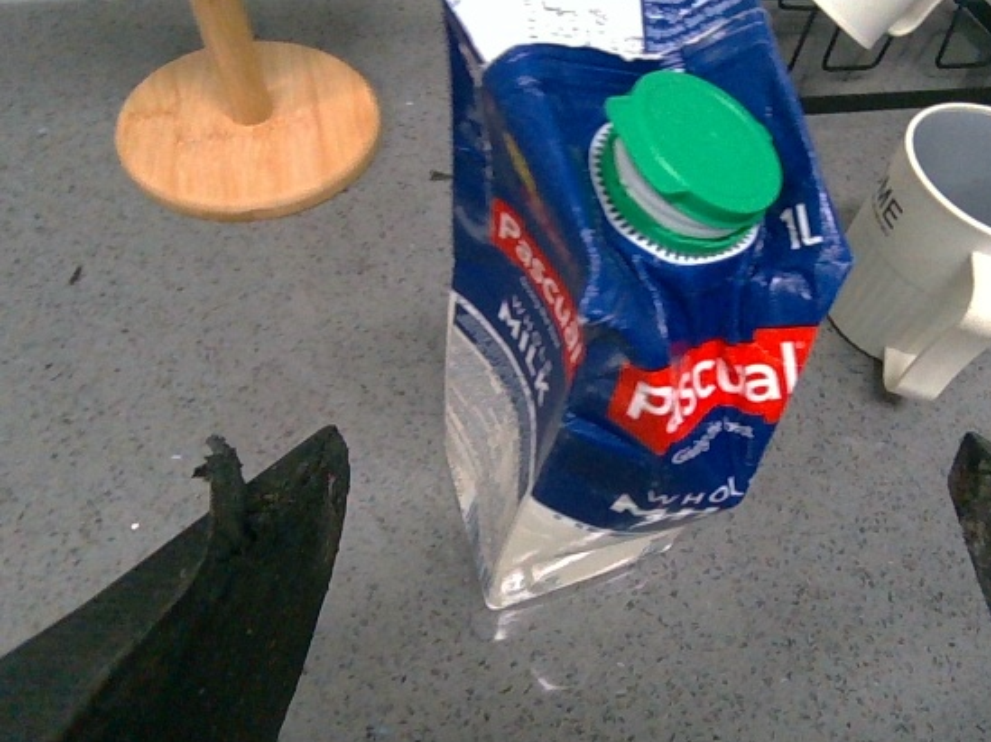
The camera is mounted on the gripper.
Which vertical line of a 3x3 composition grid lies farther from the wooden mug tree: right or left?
Right.
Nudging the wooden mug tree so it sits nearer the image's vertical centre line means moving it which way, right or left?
Right.
